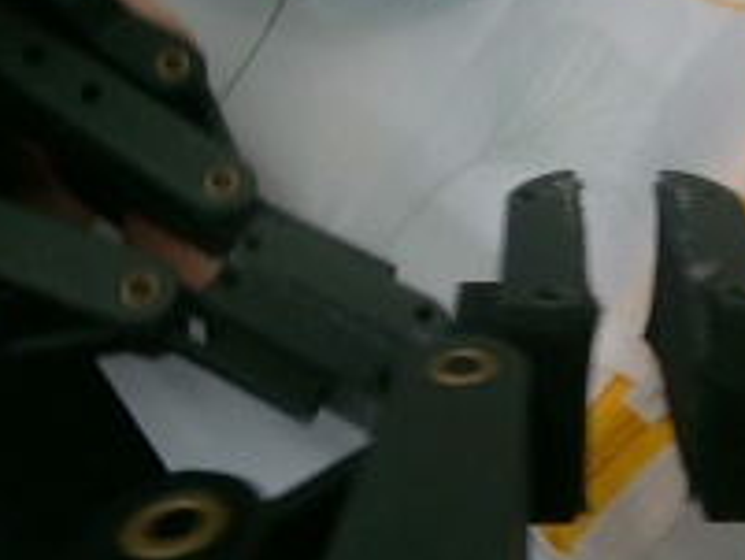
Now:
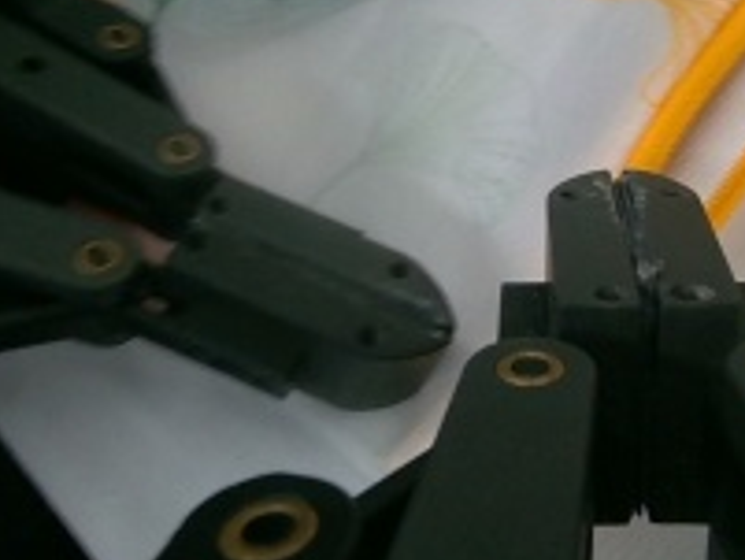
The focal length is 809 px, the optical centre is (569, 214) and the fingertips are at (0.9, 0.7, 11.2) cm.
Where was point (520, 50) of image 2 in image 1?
[648, 57]
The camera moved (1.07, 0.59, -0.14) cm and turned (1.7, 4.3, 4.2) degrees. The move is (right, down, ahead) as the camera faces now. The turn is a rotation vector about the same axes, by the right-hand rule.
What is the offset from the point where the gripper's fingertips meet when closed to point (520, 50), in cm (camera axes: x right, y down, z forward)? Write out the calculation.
Match in image 1: (648, 57)
Lens distortion: small
Without the rotation = (648, 57) rotated by (-1.7, -4.3, -4.2) degrees = (576, 79)
Shift in x = 576 − 520 = 56 px
Pixels from centre = 576 − 569 = 7 px
Depth = (focal length × move right − pixels from centre × move ahead) ÷ shift = (809 × 1.07 − 7 × (-0.14)) ÷ 56 = (865.63 − (-0.98)) ÷ 56 = 866.61 ÷ 56 = 15.5 cm
Right of the camera = (x − centre x) × depth ÷ focal length = (520 − 569) × 15.5 ÷ 809 = -0.9 cm
Down from the camera = (y − centre y) × depth ÷ focal length = (50 − 214) × 15.5 ÷ 809 = -3.1 cm
From the fingertips = (right, down, depth) − fingertips = (-0.9, -3.1, 15.5) − (0.9, 0.7, 11.2) = (-1.8, -3.8, 4.3) cm
Between the fingers? no
